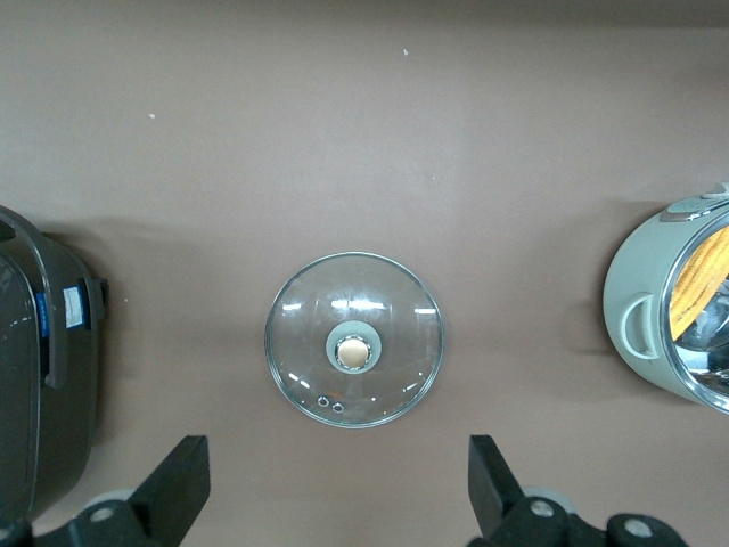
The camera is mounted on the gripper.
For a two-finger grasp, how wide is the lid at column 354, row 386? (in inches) 9.4 in or so.
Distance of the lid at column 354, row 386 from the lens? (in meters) I'd estimate 0.603 m.
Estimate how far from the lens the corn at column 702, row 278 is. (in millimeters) About 505 mm from the camera.
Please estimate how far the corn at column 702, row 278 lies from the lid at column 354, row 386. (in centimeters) The distance is about 44.1 cm.
